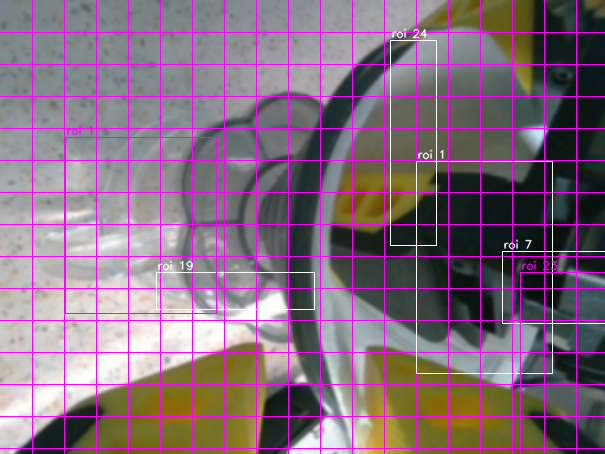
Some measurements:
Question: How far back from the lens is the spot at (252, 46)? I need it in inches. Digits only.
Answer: 10.2

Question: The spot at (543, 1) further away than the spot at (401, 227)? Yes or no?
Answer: Yes.

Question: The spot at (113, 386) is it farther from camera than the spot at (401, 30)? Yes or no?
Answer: No.

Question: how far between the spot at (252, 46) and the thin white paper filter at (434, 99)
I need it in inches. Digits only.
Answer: 7.5

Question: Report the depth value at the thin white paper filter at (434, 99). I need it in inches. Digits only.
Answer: 3.9

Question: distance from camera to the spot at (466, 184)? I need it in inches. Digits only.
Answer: 3.5

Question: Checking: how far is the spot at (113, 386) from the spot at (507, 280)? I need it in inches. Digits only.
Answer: 8.4

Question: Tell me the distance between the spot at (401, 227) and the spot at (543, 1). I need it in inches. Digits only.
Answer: 3.4

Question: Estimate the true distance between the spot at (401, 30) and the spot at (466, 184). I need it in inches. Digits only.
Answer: 11.8

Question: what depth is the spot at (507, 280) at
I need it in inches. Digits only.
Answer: 3.2

